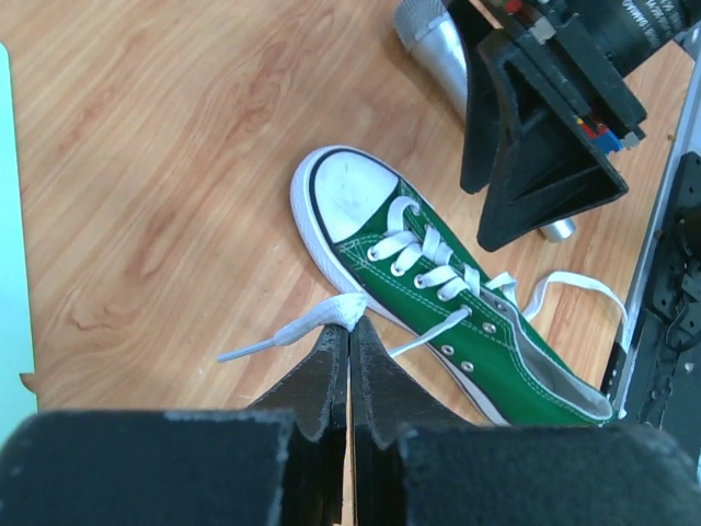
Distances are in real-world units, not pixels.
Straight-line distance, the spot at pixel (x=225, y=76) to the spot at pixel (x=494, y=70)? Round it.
9 in
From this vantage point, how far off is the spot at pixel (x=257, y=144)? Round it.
13 in
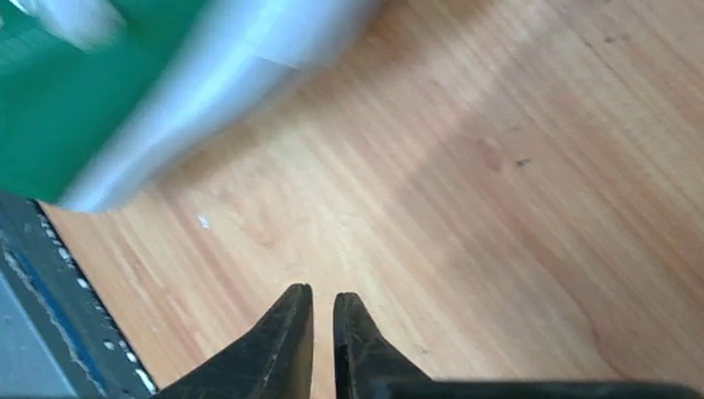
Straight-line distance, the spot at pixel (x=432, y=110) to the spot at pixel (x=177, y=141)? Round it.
4 in
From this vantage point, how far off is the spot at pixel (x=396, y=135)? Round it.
7 in
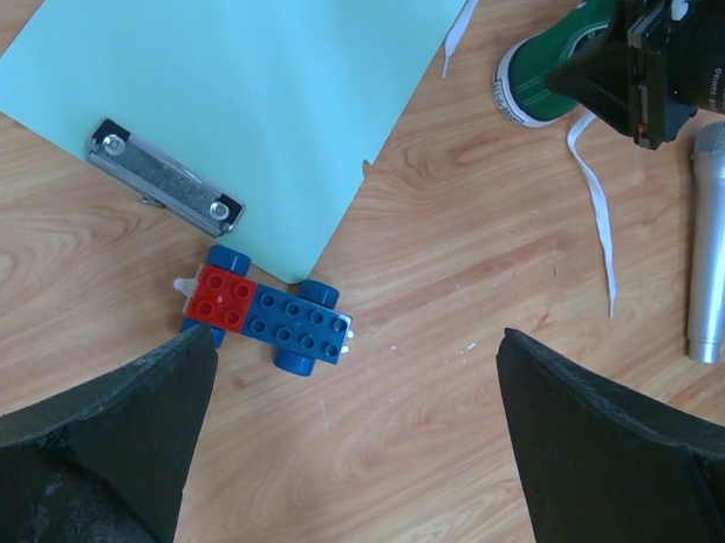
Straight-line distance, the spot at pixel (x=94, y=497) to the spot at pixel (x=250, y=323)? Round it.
8 in
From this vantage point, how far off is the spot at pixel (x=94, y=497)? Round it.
3 in
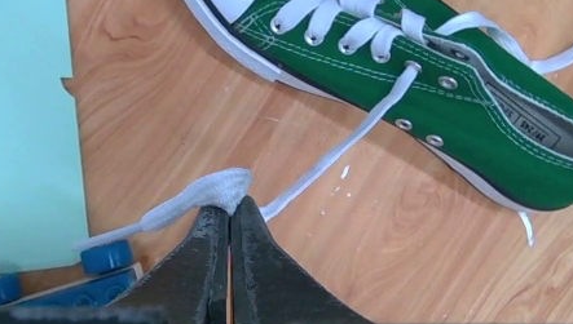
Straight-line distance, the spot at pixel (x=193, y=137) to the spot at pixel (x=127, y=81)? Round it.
2 in
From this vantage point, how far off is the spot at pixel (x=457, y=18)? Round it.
11 in
